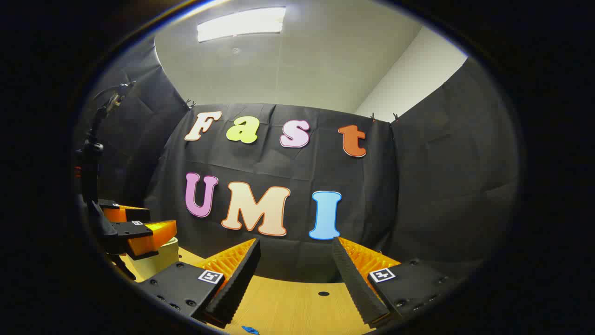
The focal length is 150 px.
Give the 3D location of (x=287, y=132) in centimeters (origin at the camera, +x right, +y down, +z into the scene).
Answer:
(-6.1, -29.8, 96.0)

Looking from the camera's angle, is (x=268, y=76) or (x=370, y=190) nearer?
(x=370, y=190)

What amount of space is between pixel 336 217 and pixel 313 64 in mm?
2249

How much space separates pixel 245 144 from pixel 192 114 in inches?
31.45

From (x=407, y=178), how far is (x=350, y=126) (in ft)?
1.882

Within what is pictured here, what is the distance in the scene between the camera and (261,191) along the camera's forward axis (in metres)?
0.803

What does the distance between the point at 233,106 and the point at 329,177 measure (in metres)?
1.039

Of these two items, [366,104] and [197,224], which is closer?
[197,224]

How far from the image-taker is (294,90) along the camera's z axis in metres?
2.222

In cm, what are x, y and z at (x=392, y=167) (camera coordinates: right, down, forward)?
(63.2, -2.7, 82.9)

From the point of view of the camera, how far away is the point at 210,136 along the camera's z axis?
955 millimetres

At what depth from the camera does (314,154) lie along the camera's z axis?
2.929 ft

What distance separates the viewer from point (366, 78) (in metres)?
1.689

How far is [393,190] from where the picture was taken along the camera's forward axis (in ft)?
2.532

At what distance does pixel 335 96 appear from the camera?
2.255m

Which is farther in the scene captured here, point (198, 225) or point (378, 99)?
point (378, 99)

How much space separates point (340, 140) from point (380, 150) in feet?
0.970

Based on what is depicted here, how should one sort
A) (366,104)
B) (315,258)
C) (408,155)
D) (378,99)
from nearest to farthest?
(315,258)
(408,155)
(378,99)
(366,104)

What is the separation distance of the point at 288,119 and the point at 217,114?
0.635 metres

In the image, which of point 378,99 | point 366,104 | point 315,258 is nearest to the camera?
point 315,258

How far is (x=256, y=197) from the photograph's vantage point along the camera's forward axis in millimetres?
789

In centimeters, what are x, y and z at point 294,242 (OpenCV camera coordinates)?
(-1.1, 42.2, 69.3)

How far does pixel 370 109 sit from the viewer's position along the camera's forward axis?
1.937 metres
